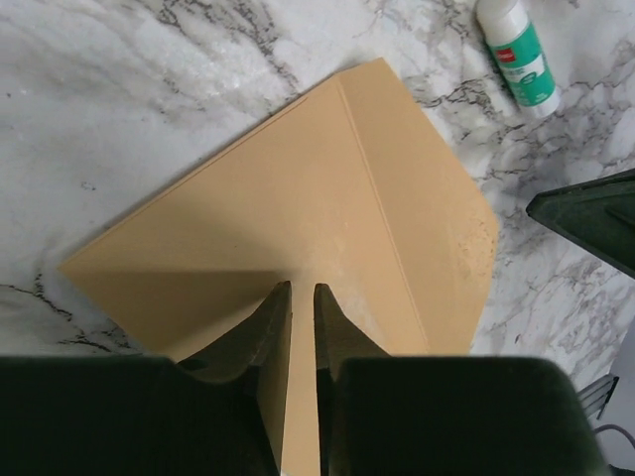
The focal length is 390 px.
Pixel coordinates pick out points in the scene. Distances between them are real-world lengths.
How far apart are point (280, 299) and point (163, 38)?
82 mm

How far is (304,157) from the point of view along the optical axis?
146mm

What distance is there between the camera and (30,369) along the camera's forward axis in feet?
0.11

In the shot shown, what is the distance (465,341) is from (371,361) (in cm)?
25.6

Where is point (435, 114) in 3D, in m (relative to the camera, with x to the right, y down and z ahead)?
(0.054, -0.061, 0.183)

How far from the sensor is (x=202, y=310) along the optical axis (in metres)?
0.14

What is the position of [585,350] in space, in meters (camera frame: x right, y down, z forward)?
(0.360, 0.147, 0.522)

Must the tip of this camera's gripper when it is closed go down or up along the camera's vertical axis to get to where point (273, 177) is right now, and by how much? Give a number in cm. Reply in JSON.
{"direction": "up", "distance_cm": 4.3}

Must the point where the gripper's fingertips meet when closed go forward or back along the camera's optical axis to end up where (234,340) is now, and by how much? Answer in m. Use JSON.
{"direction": "back", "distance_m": 0.060}

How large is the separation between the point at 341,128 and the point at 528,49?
103 millimetres

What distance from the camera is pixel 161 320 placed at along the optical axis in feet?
0.43

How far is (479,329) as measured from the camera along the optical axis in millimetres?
294

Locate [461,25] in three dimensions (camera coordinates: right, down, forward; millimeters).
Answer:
(64, -98, 174)

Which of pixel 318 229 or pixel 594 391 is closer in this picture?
pixel 318 229

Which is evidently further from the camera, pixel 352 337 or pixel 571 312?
pixel 571 312

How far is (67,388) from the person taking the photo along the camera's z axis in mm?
32

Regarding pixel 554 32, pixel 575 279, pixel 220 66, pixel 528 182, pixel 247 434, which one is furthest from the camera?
pixel 575 279

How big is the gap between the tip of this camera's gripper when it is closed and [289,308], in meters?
0.02

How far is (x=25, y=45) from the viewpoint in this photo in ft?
0.30

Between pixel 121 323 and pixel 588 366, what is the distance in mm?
659

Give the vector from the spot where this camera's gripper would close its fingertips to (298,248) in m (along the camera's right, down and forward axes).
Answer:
(-0.002, -0.017, 0.009)

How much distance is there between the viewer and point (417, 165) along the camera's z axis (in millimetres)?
184

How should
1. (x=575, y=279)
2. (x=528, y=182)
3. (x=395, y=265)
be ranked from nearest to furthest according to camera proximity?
(x=395, y=265) → (x=528, y=182) → (x=575, y=279)

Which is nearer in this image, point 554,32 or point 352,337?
point 352,337

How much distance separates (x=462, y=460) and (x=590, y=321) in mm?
571

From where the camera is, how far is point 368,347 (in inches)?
3.36

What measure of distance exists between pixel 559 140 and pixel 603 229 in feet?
0.29
